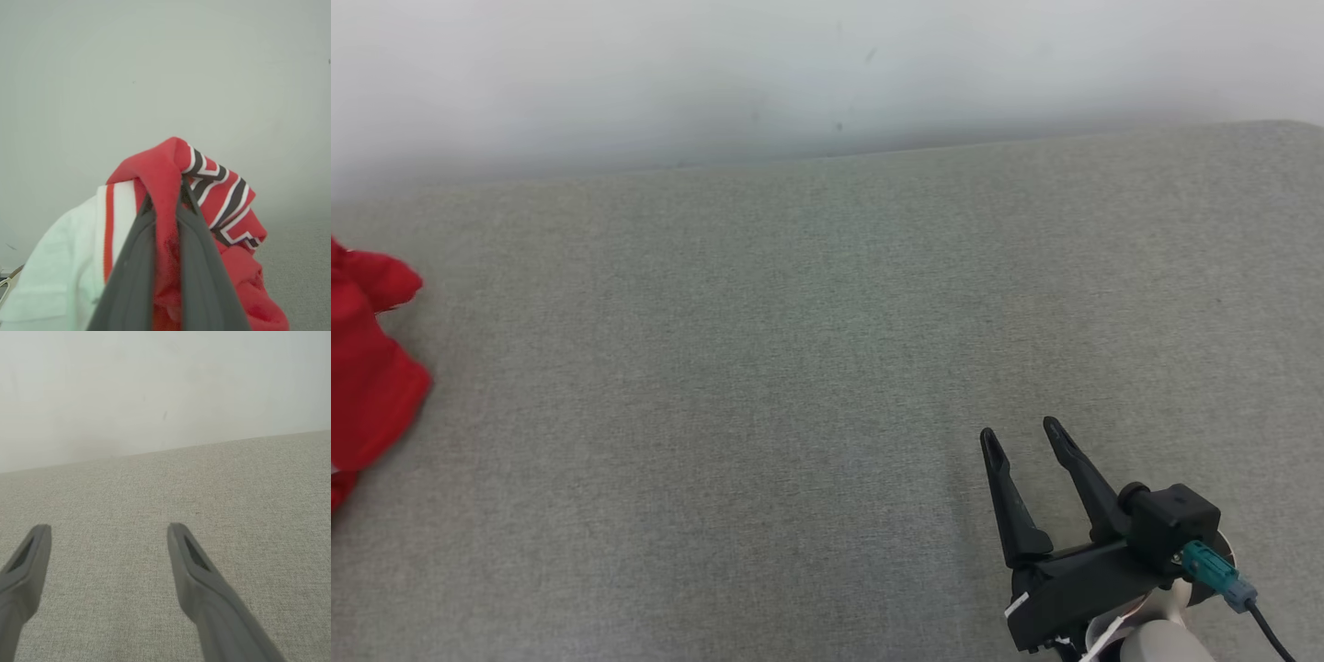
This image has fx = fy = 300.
Measure how far pixel [66, 417] and pixel [104, 564] are from each other. Report lengths in cm. Tell me briefly.

roughly 39.1 cm

Pixel [183, 555] and pixel [66, 417]: which is further from the camera? Answer in a sentence.

The more distant is pixel [66, 417].

Is pixel [116, 333] out past 19 cm from the camera?

Yes

How far is pixel [101, 551] to pixel [183, 555] (cm)? Tell me briefly.

Just about 14.7 cm.

Tell me if pixel [179, 423] is farther away than pixel [101, 551].

Yes

Find out if pixel [104, 564] is farther than 40 cm from the camera

No

What's the depth to pixel [320, 497] (cm)? Tell me briefly.

Roughly 24.8 cm.

